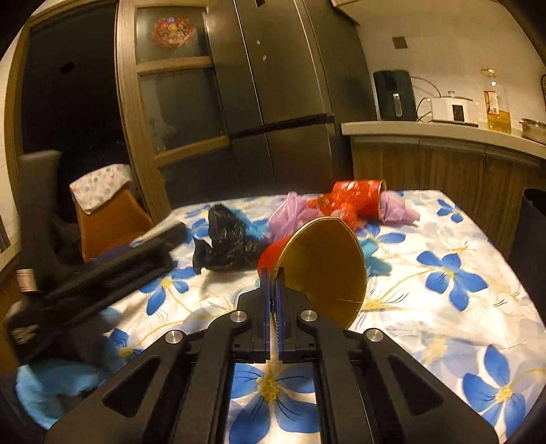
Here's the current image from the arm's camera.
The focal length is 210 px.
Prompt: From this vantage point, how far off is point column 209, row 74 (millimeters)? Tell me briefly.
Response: Point column 209, row 74 lies at roughly 1111 mm from the camera.

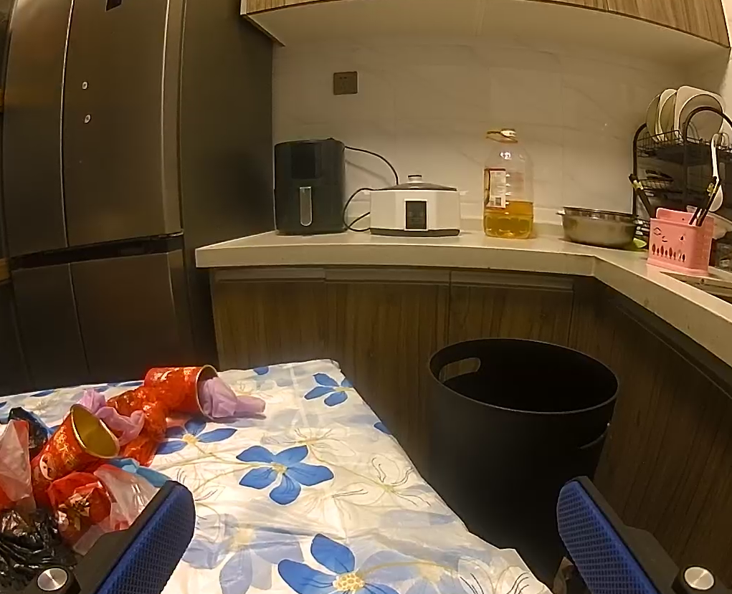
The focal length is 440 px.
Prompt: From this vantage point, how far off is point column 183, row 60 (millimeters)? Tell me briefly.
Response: Point column 183, row 60 lies at roughly 932 mm from the camera.

